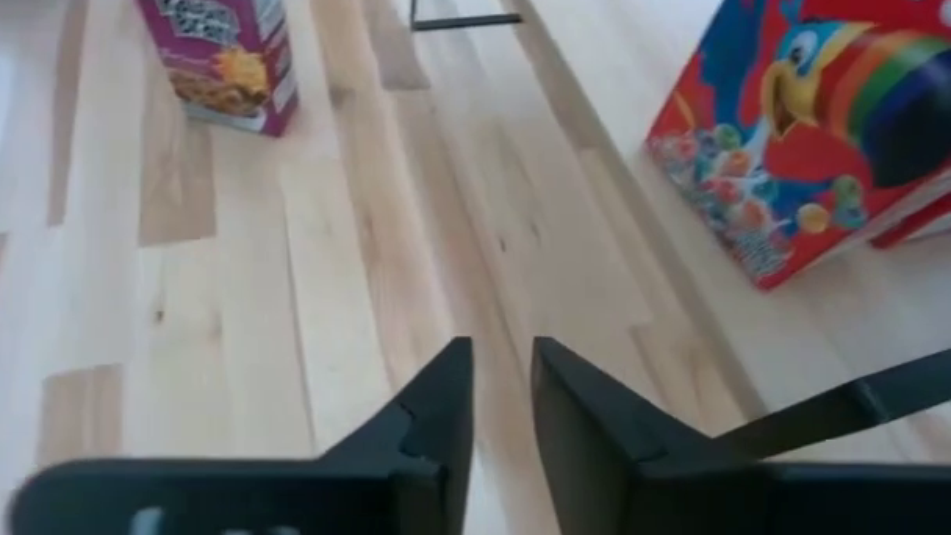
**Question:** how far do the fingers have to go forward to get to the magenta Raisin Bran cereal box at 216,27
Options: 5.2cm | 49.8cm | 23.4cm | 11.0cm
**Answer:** 23.4cm

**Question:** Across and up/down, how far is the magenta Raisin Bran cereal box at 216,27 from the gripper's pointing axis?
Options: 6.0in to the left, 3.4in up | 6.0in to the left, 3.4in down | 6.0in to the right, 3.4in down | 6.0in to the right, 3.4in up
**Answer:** 6.0in to the left, 3.4in up

